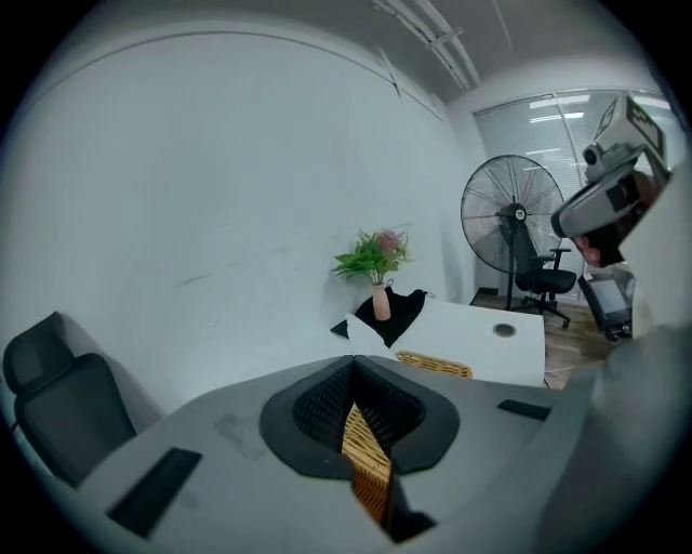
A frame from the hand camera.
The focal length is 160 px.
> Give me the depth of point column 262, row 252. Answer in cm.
42.9 centimetres
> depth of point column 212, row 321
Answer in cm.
35.4 centimetres
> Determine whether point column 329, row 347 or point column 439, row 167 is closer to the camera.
point column 329, row 347
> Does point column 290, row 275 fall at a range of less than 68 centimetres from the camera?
yes
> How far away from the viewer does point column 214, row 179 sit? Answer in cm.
32.9 centimetres
